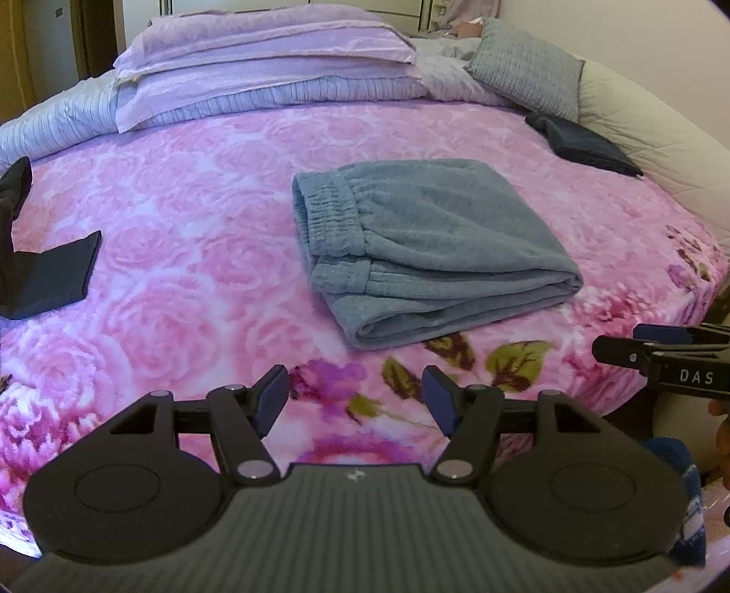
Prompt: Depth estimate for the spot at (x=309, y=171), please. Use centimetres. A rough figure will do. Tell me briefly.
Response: Its depth is about 53 cm.

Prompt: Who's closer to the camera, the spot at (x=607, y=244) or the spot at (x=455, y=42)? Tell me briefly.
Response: The spot at (x=607, y=244), it seems.

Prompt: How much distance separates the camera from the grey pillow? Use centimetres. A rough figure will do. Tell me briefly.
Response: That's 83 cm.

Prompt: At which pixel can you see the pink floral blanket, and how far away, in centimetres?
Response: (x=182, y=227), 40 cm

